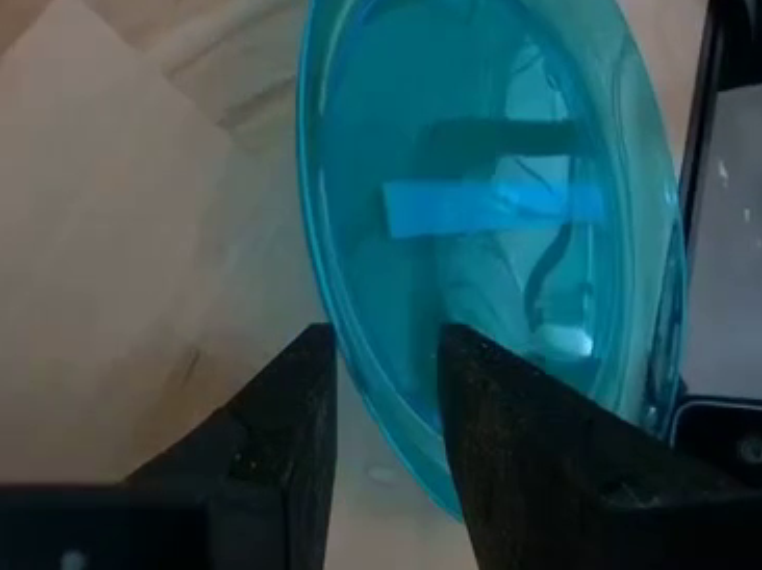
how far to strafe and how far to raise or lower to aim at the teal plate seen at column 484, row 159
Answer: Adjust 27 millimetres to the right and 17 millimetres up.
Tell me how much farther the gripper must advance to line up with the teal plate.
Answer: About 70 millimetres along the axis.
